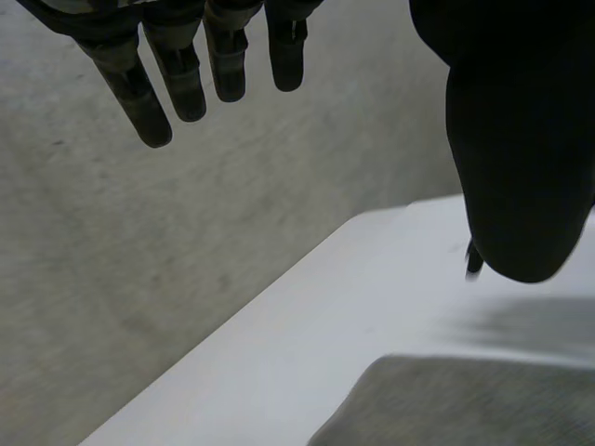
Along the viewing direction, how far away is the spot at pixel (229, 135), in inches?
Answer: Approximately 30.4 inches
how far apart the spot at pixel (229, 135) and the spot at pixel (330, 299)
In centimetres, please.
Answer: Approximately 40.8 centimetres
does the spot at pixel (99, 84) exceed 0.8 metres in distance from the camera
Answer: No
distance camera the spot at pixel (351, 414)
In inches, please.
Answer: Approximately 14.4 inches
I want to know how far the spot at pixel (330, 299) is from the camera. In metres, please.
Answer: Approximately 0.608 metres
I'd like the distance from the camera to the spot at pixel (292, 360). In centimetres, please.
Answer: Approximately 49.8 centimetres
